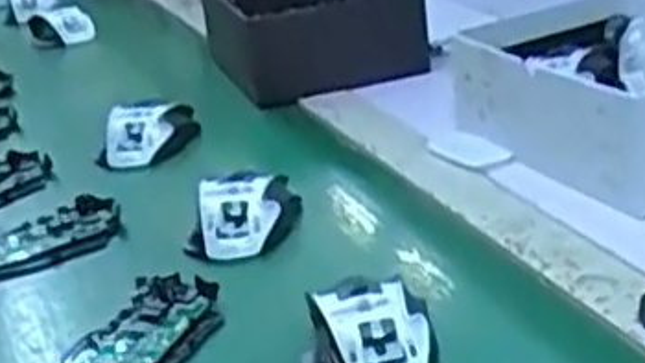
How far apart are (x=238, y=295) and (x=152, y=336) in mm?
73

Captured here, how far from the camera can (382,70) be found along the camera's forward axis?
1118mm

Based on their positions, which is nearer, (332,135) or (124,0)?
(332,135)

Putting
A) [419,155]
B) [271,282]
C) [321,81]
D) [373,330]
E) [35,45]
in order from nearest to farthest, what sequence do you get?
1. [373,330]
2. [271,282]
3. [419,155]
4. [321,81]
5. [35,45]

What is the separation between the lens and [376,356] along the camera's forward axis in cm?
62.2

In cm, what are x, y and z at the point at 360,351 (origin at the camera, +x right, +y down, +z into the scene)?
(2.1, 9.3, 61.6)

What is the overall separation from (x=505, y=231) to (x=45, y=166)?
419 millimetres

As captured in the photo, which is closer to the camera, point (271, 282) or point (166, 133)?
point (271, 282)

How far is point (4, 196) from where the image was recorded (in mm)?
953

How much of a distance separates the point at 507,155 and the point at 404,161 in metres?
0.090

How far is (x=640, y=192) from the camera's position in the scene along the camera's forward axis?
78.5 cm

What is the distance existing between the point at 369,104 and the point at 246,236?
1.093 ft

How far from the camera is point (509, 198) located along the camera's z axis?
2.641 ft

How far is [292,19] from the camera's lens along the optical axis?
1103 mm

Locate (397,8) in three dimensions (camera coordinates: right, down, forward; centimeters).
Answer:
(7.4, -17.1, 111.3)

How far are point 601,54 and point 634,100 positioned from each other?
119 mm

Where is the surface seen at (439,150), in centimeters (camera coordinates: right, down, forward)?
(9.7, -2.6, 92.8)

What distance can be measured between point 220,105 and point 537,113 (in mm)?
363

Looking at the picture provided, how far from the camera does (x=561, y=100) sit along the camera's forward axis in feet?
2.629

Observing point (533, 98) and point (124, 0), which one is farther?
point (124, 0)

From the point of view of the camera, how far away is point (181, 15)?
1.538 meters

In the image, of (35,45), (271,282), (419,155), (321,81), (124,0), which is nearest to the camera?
(271,282)

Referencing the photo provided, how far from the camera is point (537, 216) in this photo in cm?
77.4
